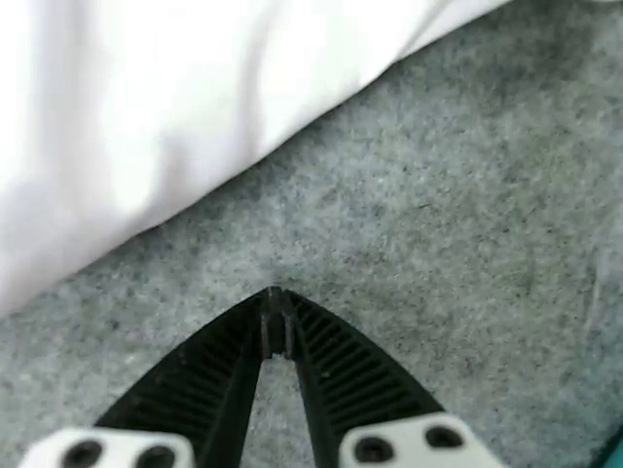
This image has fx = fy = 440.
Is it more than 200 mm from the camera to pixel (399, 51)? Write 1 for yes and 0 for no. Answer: 0
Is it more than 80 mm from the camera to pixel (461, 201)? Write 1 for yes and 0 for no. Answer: 1
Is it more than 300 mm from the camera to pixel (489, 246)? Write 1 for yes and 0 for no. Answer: 0
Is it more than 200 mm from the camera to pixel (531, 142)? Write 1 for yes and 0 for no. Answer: 0
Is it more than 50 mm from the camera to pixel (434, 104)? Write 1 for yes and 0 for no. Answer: 1
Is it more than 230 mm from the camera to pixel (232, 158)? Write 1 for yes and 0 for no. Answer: 0
